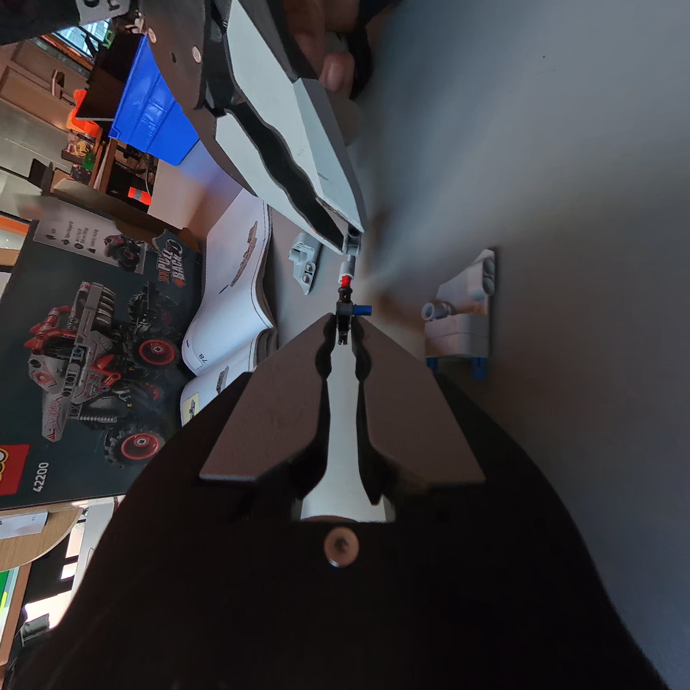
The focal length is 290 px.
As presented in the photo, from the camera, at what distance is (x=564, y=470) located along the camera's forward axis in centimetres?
9.1

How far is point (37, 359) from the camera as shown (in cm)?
21.0

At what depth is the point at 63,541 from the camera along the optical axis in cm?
124.0

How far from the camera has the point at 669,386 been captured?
0.263ft

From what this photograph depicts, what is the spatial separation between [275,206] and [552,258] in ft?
0.458

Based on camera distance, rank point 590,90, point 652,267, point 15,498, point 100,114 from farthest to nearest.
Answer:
point 100,114 > point 15,498 > point 590,90 > point 652,267

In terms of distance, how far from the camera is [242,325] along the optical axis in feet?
0.749

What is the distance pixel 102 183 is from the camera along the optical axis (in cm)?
159.2

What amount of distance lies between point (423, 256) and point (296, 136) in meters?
0.080

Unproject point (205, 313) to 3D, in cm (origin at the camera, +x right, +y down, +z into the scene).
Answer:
(-13.3, -3.0, 27.5)

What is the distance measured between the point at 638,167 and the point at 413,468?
12.1cm

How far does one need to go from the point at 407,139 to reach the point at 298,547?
19.6cm

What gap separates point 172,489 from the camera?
0.062 metres

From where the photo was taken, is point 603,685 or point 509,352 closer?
point 603,685

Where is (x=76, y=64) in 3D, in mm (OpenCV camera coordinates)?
(-4245, -4427, 4569)

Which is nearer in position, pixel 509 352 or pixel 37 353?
pixel 509 352

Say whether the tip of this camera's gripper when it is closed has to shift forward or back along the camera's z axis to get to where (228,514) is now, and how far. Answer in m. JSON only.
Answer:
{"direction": "back", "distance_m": 0.094}

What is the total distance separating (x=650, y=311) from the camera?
0.281 feet

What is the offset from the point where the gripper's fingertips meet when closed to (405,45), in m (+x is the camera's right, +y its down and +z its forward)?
(0.039, -0.174, 0.030)

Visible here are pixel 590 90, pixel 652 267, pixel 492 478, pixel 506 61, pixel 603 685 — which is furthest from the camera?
pixel 506 61

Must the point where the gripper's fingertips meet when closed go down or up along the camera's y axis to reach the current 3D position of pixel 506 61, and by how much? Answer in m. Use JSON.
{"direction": "up", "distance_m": 0.116}

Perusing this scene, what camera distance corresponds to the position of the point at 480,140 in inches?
5.30

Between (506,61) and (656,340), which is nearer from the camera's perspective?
(656,340)

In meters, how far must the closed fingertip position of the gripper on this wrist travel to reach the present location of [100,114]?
3.336

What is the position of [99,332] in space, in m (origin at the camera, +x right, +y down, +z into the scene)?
(-0.208, -0.011, 0.245)

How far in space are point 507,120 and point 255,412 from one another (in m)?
0.159

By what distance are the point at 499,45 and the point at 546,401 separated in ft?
0.545
